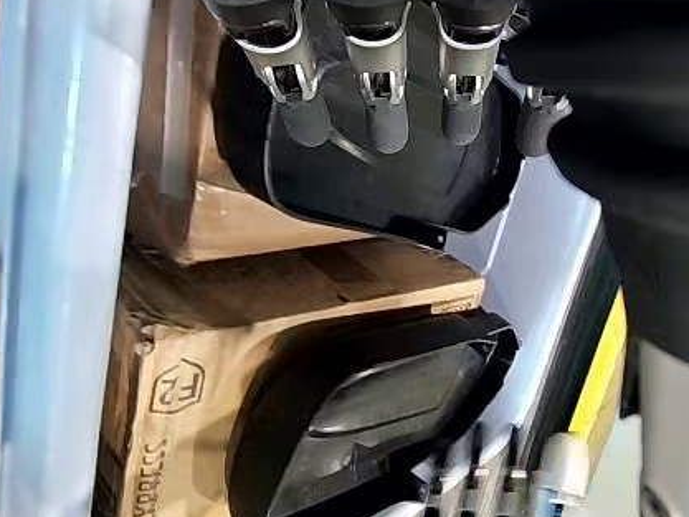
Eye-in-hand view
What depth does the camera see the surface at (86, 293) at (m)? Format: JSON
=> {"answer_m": 0.164}
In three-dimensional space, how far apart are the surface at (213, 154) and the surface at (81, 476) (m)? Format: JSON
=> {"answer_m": 0.178}
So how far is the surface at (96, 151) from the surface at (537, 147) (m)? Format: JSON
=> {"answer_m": 0.134}
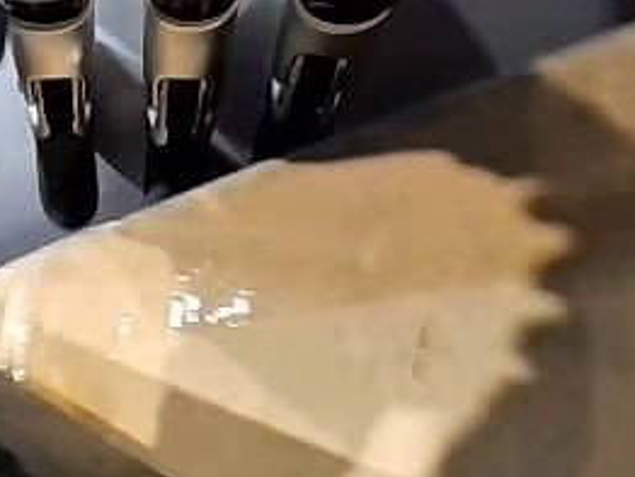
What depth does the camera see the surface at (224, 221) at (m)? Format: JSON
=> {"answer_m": 0.141}
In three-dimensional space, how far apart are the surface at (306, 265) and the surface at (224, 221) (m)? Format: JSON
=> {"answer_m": 0.017}
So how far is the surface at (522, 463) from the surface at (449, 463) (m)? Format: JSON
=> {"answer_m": 0.014}
